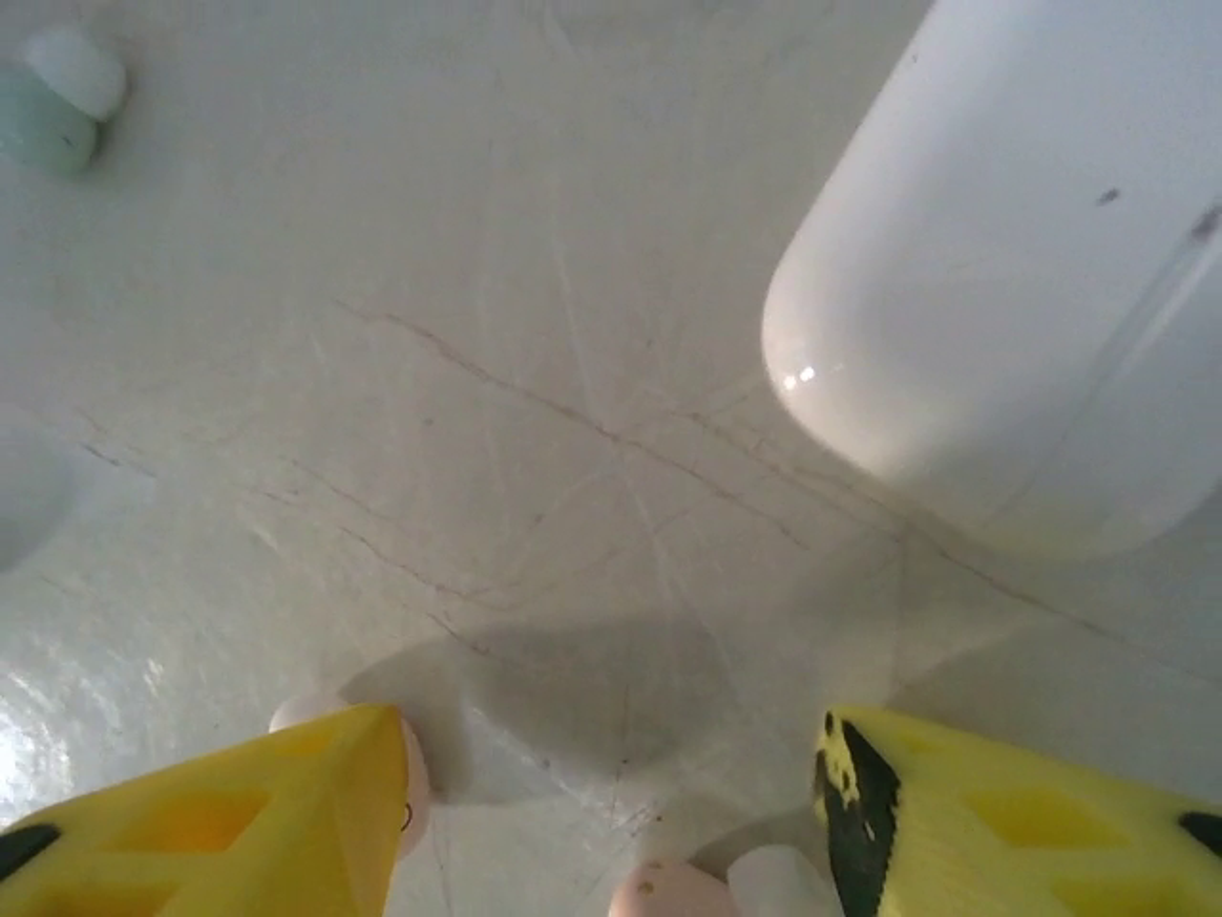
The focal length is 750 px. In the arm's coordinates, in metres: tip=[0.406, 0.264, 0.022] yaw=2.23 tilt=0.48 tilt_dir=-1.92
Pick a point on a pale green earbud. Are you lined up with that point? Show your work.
Pale green earbud: pixel (58, 106)
Where the gripper would land: (630, 717)
Error right in the picture: about -0.084 m
Error up in the picture: about 0.087 m
Picture right, in the arm's axes = (cos(yaw), sin(yaw)) = (cos(2.23), sin(2.23)) = (-0.612, 0.790)
Picture up, in the arm's axes = (-sin(yaw), cos(yaw)) = (-0.790, -0.612)
Move = error right * picture right + error up * picture up = -0.084 * (-0.612, 0.790) + 0.087 * (-0.790, -0.612) = (-0.017, -0.120) m
Goal = tip + move = (0.406, 0.264) + (-0.017, -0.120) = (0.389, 0.144) m
Length of the move = sqrt((-0.017)^2 + (-0.120)^2) = 0.121 m
Lined up (within 0.02 m)? 0.121 >= 0.02, so no
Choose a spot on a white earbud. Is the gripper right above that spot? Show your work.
White earbud: pixel (774, 885)
Where the gripper would land: (630, 717)
Error right in the picture: about 0.019 m
Error up in the picture: about -0.021 m
Picture right, in the arm's axes = (cos(yaw), sin(yaw)) = (cos(2.23), sin(2.23)) = (-0.612, 0.790)
Picture up, in the arm's axes = (-sin(yaw), cos(yaw)) = (-0.790, -0.612)
Move = error right * picture right + error up * picture up = 0.019 * (-0.612, 0.790) + (-0.021) * (-0.790, -0.612) = (0.005, 0.028) m
Goal = tip + move = (0.406, 0.264) + (0.005, 0.028) = (0.411, 0.292) m
Length of the move = sqrt(0.005^2 + 0.028^2) = 0.028 m
Lined up (within 0.02 m)? 0.028 >= 0.02, so no
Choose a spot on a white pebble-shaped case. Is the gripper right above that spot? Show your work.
White pebble-shaped case: pixel (1012, 287)
Where the gripper would land: (630, 717)
Error right in the picture: about 0.040 m
Error up in the picture: about 0.051 m
Picture right, in the arm's axes = (cos(yaw), sin(yaw)) = (cos(2.23), sin(2.23)) = (-0.612, 0.790)
Picture up, in the arm's axes = (-sin(yaw), cos(yaw)) = (-0.790, -0.612)
Move = error right * picture right + error up * picture up = 0.040 * (-0.612, 0.790) + 0.051 * (-0.790, -0.612) = (-0.065, 0.000) m
Goal = tip + move = (0.406, 0.264) + (-0.065, 0.000) = (0.341, 0.264) m
Length of the move = sqrt((-0.065)^2 + 0.000^2) = 0.065 m
Lined up (within 0.02 m)? 0.065 >= 0.02, so no
